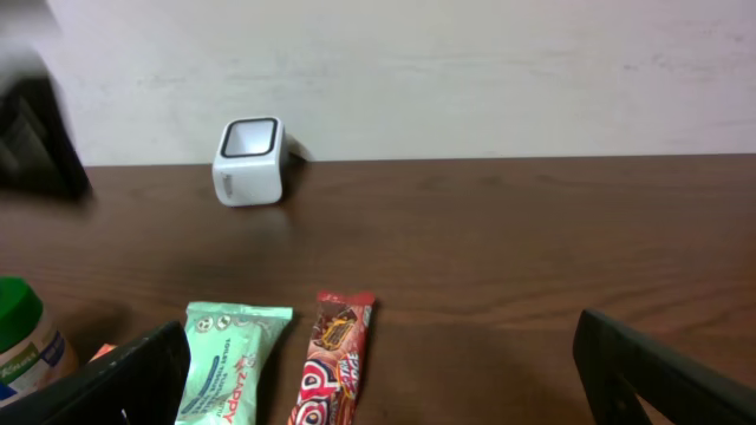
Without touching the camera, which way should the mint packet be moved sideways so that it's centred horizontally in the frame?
right
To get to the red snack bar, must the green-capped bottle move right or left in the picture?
right
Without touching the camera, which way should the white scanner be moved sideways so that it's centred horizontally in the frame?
right
